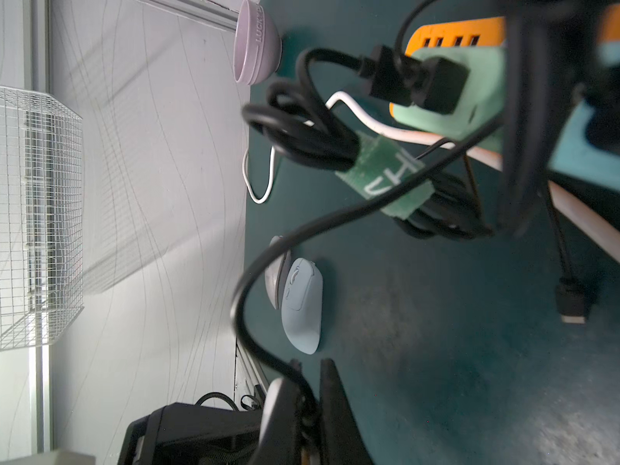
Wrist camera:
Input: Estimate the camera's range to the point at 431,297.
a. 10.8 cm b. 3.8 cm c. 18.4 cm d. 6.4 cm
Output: c
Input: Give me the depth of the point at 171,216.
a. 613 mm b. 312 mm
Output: a
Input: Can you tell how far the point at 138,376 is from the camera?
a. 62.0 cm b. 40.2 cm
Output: a
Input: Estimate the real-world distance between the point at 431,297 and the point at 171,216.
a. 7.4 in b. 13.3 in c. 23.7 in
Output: c
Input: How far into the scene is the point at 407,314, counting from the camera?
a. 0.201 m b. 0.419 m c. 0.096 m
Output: a
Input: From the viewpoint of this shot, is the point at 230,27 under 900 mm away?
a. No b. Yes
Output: b
